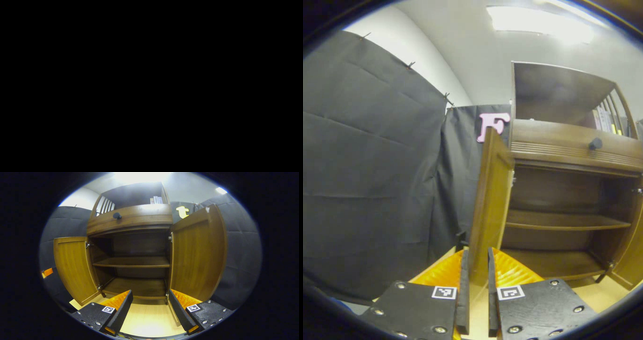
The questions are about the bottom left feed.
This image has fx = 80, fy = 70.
**Question:** Which is at less depth: the dark knob @ (116, 215) or the bare inner shelves @ (133, 261)?
**Answer:** the dark knob

**Question:** Report the depth value at the point at (116, 208).
**Answer:** 54.2cm

**Question:** Please identify which of the point at (176, 263) and the point at (165, 279) is nearest the camera.
**Answer:** the point at (176, 263)

**Question:** Please determine whether the point at (113, 264) is closer to the camera than the point at (160, 243).
**Answer:** yes

**Question:** The bare inner shelves @ (133, 261) from the dark knob @ (116, 215), distance?
**Answer:** 32.1cm

